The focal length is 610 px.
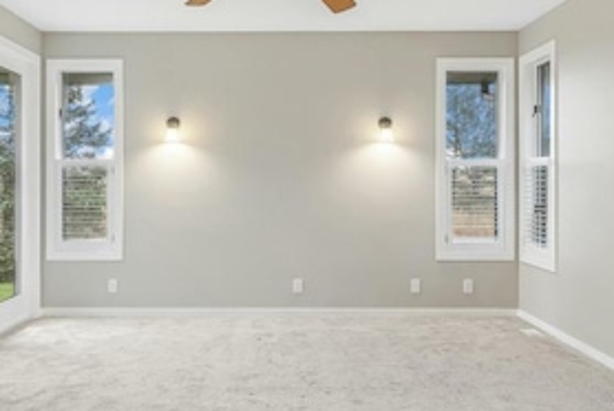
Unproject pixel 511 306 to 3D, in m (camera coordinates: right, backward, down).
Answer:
(1.90, -5.87, 0.93)

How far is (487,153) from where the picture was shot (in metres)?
5.95

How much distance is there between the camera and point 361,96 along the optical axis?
19.0 ft

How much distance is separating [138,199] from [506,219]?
3.48 meters

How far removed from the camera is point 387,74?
5792 millimetres

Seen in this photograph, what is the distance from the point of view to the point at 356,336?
5.06 meters

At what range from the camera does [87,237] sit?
579 cm

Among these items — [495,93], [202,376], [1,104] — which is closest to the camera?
[202,376]

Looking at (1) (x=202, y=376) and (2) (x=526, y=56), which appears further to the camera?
(2) (x=526, y=56)

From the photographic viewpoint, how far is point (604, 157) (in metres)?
4.31

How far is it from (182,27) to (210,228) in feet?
6.12

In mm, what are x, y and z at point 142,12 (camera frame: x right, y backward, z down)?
(-1358, -4935, -1591)

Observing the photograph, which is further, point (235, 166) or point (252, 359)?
point (235, 166)

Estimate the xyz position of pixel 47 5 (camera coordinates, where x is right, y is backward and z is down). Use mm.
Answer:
(-2075, -4760, -1597)

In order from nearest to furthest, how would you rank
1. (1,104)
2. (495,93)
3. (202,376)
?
(202,376)
(1,104)
(495,93)

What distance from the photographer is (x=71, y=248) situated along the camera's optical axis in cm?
575

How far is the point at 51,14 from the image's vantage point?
502 centimetres

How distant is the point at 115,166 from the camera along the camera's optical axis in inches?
225

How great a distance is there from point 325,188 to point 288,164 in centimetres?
42

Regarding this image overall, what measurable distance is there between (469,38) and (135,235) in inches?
143

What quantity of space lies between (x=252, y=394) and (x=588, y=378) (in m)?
2.15

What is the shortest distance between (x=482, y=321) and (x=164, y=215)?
10.1 feet

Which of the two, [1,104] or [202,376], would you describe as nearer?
[202,376]
